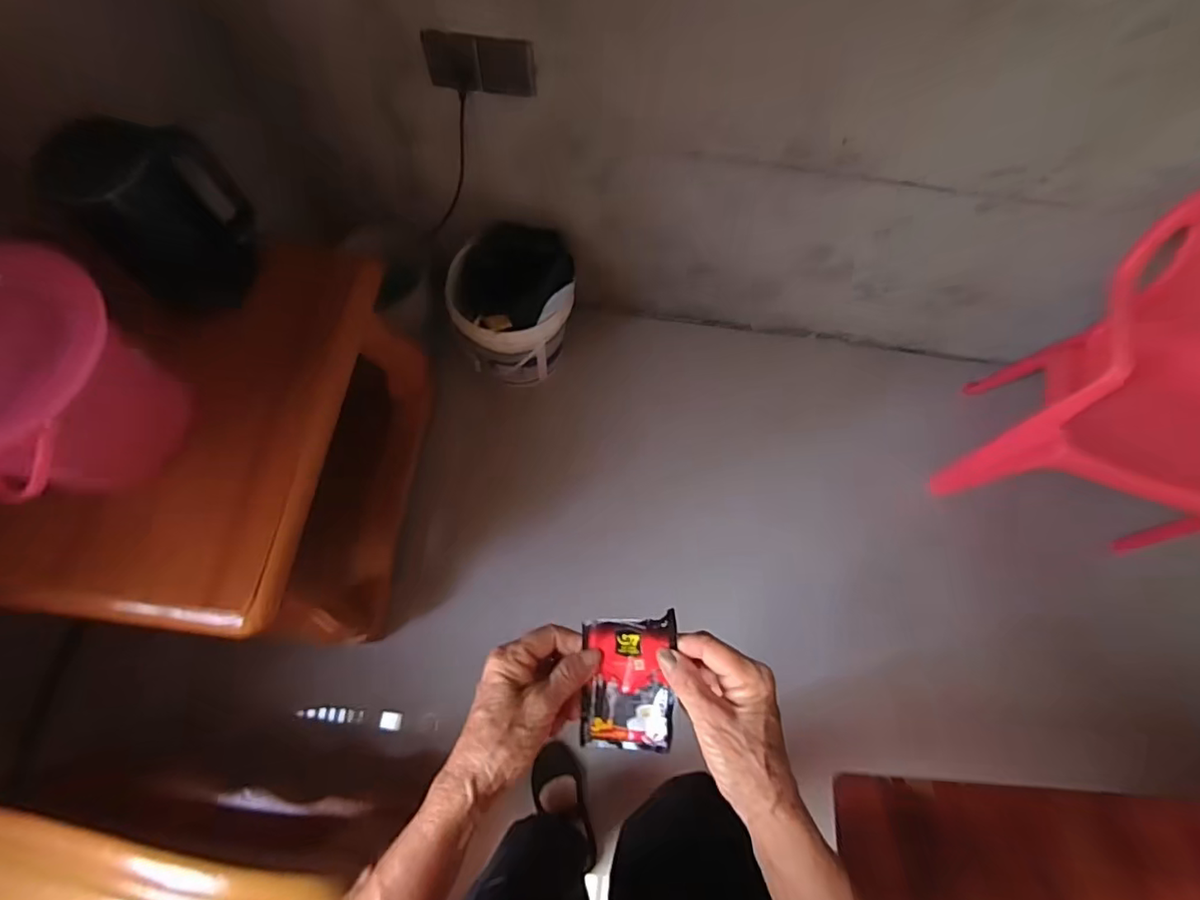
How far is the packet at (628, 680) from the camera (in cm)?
39.6
